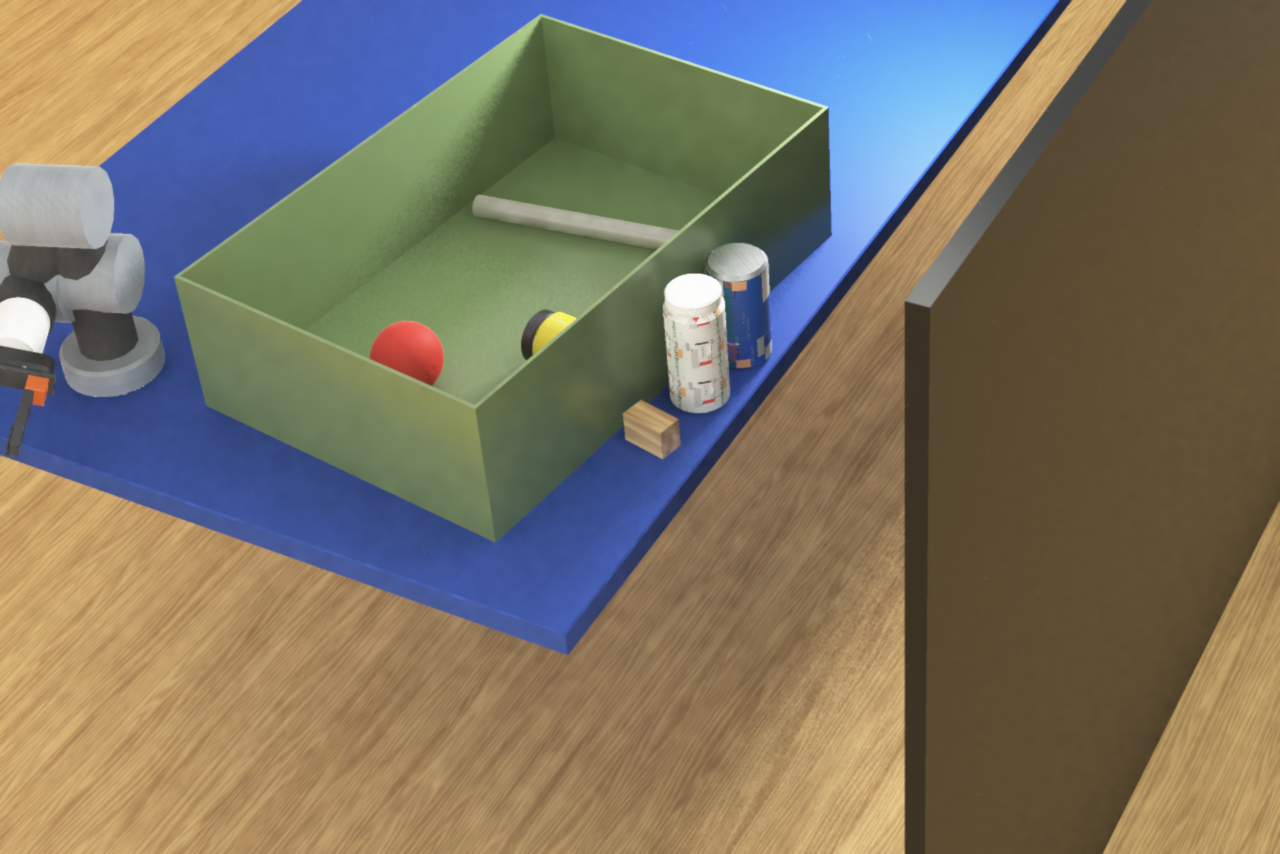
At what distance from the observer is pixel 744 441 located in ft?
11.341

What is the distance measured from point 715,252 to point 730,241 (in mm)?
42

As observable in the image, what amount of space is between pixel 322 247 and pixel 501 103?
1.022 feet

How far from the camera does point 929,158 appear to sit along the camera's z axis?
2.731 meters

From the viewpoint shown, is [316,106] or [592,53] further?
[316,106]

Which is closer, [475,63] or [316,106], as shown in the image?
[475,63]

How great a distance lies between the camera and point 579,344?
2275 millimetres

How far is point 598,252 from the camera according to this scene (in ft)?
8.628

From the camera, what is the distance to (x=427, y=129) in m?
2.611

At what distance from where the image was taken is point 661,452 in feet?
7.702

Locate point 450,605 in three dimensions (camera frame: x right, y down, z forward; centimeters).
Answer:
(-18.2, 17.1, 223.5)

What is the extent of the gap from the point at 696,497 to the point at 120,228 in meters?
0.994

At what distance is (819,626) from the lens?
315.1 centimetres

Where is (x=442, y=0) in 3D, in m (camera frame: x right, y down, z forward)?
(-0.263, -0.568, 3.101)

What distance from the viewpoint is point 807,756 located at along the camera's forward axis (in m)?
2.974

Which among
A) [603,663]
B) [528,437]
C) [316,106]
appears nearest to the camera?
[528,437]

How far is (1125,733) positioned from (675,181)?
0.839 meters
